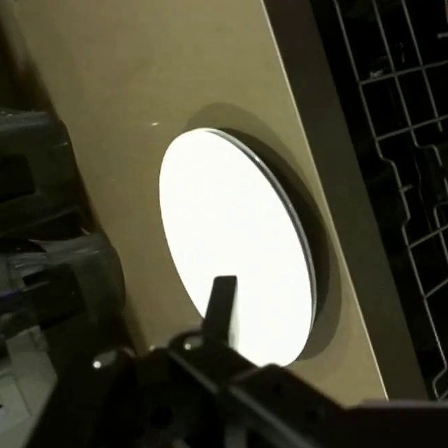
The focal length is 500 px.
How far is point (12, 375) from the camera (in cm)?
78.0
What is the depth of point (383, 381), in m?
0.354
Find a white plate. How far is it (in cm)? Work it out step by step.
Location: (230, 223)
Edges: (184, 133), (292, 360)
Size in the image = √((292 - 184)² + (360 - 133)²) = 251 px
True size ≈ 19.4 cm
Depth = focal length · true size / size in the image = 500 · 19.4 / 251 = 38.6 cm
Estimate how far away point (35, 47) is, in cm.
66.1
